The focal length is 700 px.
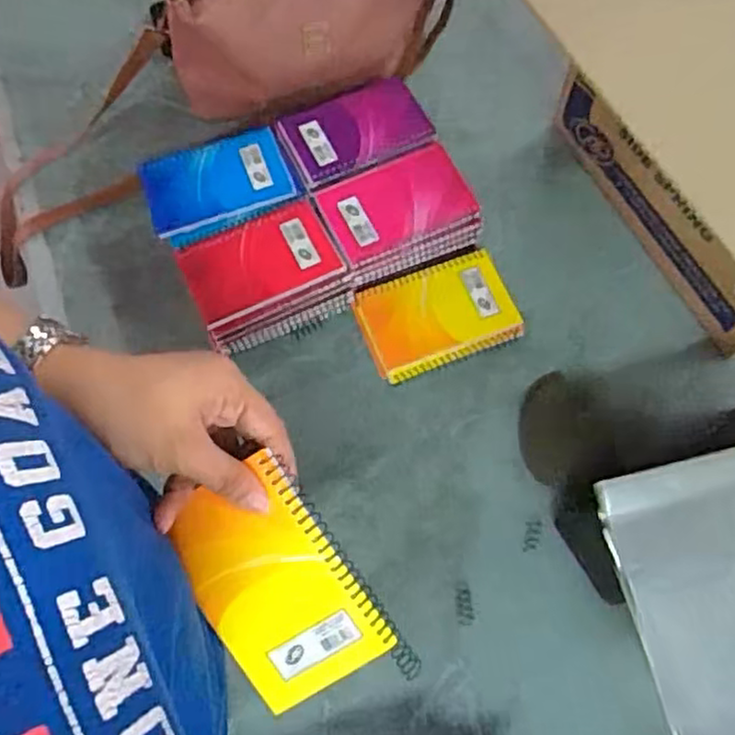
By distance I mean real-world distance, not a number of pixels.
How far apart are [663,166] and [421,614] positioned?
1.376ft

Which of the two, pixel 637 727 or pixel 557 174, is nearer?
pixel 637 727

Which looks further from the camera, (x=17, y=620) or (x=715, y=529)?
(x=715, y=529)

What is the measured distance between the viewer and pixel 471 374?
0.63m

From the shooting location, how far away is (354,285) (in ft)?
2.06

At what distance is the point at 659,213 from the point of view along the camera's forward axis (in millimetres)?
621

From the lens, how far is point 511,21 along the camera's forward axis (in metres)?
0.71

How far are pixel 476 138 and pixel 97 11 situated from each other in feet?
1.53

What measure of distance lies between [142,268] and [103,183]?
0.11 meters

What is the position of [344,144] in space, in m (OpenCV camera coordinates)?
(-0.022, -0.209, 0.648)

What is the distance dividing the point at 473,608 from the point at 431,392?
0.590 feet

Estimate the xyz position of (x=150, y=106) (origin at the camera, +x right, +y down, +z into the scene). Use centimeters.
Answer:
(-23.4, -28.2, 73.5)

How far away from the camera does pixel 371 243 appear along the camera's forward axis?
614mm

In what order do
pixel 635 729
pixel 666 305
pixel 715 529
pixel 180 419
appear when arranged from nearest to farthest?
1. pixel 180 419
2. pixel 715 529
3. pixel 635 729
4. pixel 666 305

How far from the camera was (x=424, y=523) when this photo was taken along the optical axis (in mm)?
581

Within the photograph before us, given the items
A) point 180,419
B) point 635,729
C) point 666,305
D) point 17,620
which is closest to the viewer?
point 17,620

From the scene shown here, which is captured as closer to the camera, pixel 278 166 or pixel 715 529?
pixel 715 529

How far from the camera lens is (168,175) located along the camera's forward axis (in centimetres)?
64.2

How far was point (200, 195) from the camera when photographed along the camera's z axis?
0.63 meters

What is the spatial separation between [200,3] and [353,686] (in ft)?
1.92

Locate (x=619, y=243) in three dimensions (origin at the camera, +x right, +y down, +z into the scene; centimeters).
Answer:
(23.9, -11.9, 67.2)

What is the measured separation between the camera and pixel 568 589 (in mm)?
569

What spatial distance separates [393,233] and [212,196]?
0.17m
